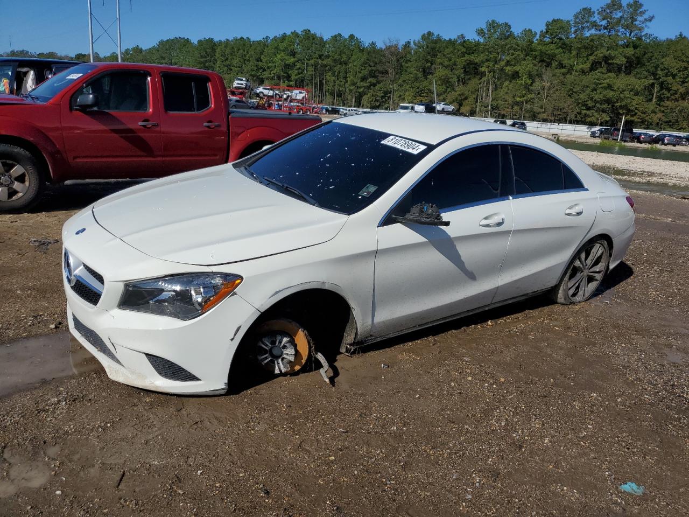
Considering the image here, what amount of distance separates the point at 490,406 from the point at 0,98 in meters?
6.44

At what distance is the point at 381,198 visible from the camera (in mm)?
3576

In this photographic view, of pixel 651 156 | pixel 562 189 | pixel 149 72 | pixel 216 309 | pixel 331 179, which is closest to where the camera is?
pixel 216 309

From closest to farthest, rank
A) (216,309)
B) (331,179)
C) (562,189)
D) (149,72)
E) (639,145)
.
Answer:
1. (216,309)
2. (331,179)
3. (562,189)
4. (149,72)
5. (639,145)

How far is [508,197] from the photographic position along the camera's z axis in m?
4.25

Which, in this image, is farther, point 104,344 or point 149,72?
point 149,72

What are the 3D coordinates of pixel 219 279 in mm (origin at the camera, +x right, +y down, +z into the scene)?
(-659, 112, 2939)

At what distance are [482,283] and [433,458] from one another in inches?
63.3

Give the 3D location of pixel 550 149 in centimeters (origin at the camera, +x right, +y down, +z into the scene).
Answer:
(174, -91, 470)

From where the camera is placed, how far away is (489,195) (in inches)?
163

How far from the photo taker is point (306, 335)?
3418mm

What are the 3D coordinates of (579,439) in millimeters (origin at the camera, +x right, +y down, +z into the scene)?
(1367, 1054, 3248)

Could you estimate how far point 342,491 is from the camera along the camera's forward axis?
8.71 feet

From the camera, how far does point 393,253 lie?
3559 millimetres

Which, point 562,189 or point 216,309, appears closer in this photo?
point 216,309

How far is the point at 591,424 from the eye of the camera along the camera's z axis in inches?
134

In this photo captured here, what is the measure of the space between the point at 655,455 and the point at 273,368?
2.26m

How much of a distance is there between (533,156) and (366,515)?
3155mm

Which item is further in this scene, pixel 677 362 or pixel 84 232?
pixel 677 362

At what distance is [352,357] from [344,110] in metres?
73.1

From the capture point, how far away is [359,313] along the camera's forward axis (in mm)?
3551

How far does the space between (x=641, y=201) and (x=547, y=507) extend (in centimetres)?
1060

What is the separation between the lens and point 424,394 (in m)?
3.55
